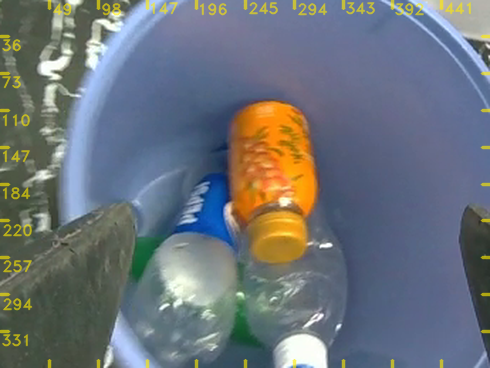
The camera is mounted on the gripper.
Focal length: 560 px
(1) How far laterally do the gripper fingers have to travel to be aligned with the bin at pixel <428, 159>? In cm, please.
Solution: right: 8.4 cm
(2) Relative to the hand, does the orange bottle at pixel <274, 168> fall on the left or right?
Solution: left
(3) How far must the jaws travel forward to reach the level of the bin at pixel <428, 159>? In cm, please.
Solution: roughly 15.1 cm
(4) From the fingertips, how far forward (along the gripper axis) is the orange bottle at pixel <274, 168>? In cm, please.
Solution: roughly 16.0 cm
